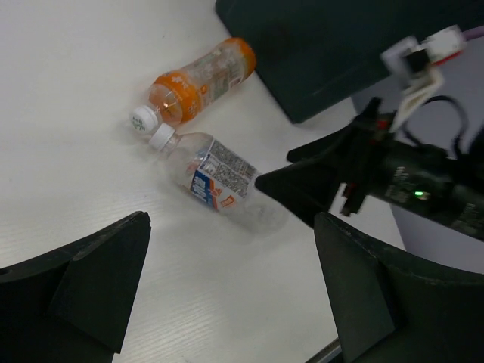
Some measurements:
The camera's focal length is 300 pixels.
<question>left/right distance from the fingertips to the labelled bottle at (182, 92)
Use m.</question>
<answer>Left by 0.065 m.</answer>
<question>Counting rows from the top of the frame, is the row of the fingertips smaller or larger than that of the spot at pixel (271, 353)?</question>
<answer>Smaller.</answer>
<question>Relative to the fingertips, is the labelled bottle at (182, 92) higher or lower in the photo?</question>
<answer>Higher.</answer>
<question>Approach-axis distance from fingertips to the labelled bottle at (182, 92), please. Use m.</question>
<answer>0.218 m.</answer>
